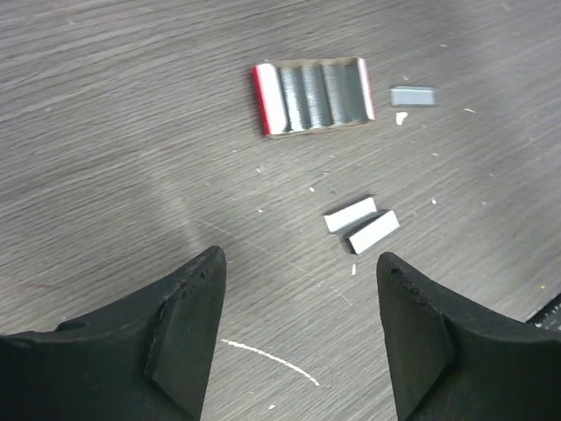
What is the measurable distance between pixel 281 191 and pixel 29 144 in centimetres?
12.4

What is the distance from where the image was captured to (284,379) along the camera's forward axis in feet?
0.72

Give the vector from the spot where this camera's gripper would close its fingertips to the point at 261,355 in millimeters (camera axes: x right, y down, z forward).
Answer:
(-18, 64, 66)

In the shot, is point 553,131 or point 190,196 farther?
point 553,131

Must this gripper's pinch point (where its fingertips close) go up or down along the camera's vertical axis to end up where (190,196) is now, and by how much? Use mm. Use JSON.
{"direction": "up", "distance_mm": 26}

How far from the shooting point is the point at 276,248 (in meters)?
0.22

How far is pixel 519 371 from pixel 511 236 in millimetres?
284

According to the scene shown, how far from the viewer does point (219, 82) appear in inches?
8.19

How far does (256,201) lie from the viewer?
21.5 centimetres

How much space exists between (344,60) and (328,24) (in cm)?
2.5

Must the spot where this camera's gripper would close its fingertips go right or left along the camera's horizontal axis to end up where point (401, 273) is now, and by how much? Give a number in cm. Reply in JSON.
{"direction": "right", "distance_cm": 2.9}

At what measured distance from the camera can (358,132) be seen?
0.24 metres

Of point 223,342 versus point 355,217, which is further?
point 355,217

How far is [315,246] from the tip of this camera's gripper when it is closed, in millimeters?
80

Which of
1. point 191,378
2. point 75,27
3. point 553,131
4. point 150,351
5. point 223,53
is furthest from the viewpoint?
point 553,131

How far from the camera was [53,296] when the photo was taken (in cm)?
18.0

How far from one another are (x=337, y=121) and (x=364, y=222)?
0.07 meters

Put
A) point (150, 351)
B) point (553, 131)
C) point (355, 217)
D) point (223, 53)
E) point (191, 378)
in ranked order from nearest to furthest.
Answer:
point (150, 351) → point (191, 378) → point (223, 53) → point (355, 217) → point (553, 131)

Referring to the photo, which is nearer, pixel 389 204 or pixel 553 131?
pixel 389 204

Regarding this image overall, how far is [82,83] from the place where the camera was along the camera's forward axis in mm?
185

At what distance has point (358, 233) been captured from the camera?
23.0cm

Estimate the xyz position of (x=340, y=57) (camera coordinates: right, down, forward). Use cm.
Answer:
(3.8, -9.5, 23.4)

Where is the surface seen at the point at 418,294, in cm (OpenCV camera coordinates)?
(3.5, 2.1, 9.3)

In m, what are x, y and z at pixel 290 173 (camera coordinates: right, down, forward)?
(0.006, -0.022, 0.222)

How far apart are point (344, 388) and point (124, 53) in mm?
227

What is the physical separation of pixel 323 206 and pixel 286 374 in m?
0.10

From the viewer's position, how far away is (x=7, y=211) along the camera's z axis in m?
0.17
